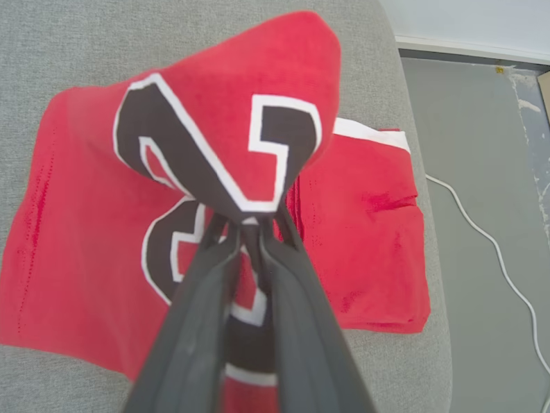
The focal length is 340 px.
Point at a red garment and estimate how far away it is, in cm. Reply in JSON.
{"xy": [75, 247], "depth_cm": 22.1}
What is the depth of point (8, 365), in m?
0.206
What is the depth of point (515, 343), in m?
0.698
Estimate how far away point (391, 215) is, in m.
0.281
